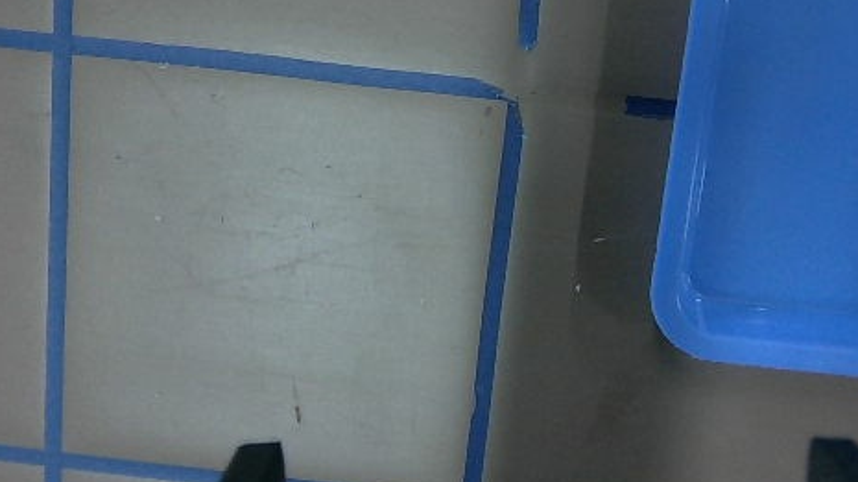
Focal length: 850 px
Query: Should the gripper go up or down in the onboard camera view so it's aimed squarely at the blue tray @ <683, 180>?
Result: Going by the hand-eye camera, the hand must shift toward the blue tray @ <683, 180> up.
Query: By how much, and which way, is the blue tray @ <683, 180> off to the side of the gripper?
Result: In the left-right direction, the blue tray @ <683, 180> is displaced from the claw by 85 mm right.
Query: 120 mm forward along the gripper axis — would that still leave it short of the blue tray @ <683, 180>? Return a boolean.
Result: True
